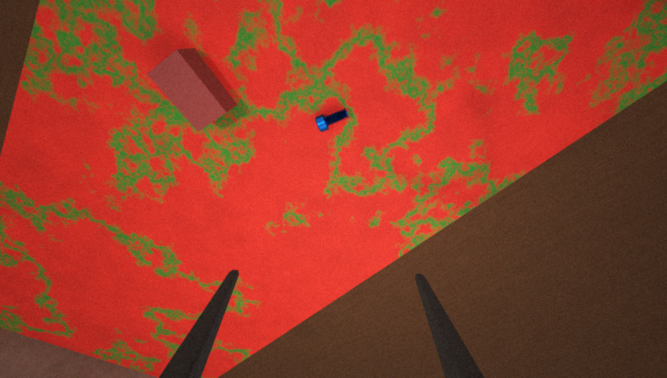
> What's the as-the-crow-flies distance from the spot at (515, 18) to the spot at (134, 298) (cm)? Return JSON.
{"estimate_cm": 95.0}
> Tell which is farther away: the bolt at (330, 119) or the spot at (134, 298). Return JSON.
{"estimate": "spot at (134, 298)"}
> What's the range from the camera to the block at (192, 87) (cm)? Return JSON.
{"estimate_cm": 32.2}
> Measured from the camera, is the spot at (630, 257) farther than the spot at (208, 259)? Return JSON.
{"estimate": true}
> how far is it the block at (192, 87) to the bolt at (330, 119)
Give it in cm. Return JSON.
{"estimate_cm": 19.0}
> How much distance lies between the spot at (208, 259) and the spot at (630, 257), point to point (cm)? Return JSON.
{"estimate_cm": 247.2}
